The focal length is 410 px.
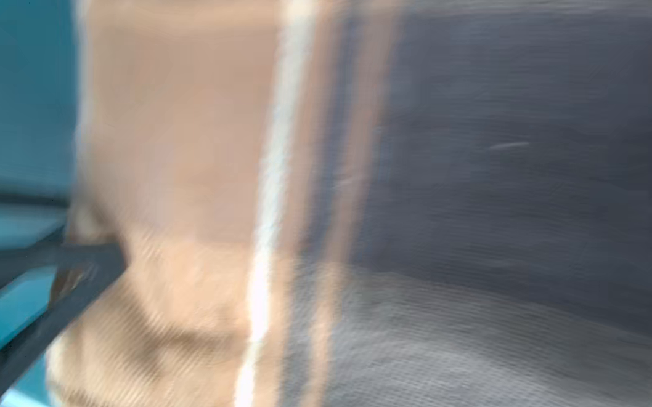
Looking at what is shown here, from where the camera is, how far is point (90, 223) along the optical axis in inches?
7.62

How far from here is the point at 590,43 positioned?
15.0 cm

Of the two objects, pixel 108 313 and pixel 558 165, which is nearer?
pixel 558 165

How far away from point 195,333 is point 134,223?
5.6cm

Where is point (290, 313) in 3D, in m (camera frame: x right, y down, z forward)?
(-0.016, 0.044, 0.174)

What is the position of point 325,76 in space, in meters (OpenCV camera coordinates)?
(-0.001, -0.046, 0.165)

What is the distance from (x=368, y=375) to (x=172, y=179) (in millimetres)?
116

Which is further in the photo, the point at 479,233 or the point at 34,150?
the point at 34,150

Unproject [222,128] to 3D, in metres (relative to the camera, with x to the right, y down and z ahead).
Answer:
(-0.044, -0.029, 0.175)

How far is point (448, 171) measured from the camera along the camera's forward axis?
161 mm

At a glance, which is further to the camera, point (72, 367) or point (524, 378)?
point (72, 367)

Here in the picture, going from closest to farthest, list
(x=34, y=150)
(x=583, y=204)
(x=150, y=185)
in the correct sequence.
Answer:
1. (x=583, y=204)
2. (x=150, y=185)
3. (x=34, y=150)

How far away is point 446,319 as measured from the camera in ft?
0.530

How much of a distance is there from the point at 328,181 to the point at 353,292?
0.043 m

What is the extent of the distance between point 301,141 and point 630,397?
145mm

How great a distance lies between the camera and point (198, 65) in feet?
0.579

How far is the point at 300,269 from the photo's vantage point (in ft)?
0.563

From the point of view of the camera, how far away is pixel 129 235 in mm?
189

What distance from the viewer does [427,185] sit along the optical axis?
16.2cm

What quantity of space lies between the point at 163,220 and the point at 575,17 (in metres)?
0.174

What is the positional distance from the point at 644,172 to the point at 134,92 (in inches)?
7.96

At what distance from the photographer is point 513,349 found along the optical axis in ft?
0.521

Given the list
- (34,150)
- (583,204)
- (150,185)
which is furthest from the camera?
(34,150)
